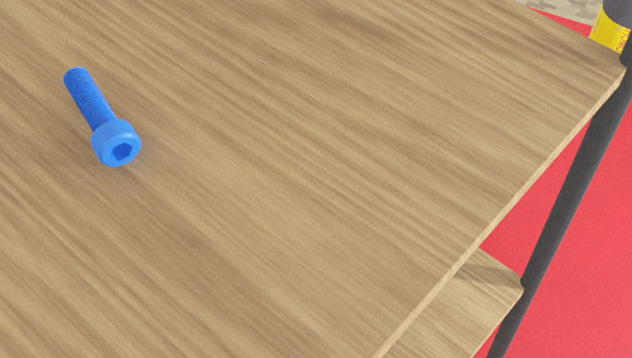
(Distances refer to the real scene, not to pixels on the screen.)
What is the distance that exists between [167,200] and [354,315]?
0.250 feet

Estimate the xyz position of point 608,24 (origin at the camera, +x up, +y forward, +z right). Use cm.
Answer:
(14.8, 68.8, 28.0)

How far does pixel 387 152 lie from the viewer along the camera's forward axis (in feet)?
0.845

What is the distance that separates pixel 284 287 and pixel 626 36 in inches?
22.57

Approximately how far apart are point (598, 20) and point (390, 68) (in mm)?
500

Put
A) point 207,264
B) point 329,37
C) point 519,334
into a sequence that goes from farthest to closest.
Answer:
point 519,334 > point 329,37 > point 207,264

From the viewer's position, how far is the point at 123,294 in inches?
8.91

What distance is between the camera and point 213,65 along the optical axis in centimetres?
28.5

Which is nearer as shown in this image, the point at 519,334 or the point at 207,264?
the point at 207,264

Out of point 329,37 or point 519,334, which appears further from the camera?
point 519,334

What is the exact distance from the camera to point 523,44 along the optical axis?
0.289 metres

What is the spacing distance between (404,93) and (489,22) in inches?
2.13

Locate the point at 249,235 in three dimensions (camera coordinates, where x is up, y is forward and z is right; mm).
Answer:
(-19, 238, -22)

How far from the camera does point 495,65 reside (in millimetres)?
282

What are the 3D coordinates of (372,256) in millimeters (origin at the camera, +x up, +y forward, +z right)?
(-25, 233, 18)

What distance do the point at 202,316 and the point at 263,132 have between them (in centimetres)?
7.5

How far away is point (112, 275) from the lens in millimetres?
230

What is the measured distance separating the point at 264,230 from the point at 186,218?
1.06 inches

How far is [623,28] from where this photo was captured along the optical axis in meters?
0.677

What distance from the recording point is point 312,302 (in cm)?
22.4

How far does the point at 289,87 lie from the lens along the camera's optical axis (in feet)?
0.909

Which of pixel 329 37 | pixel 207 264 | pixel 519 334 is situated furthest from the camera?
pixel 519 334

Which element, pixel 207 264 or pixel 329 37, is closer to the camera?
pixel 207 264
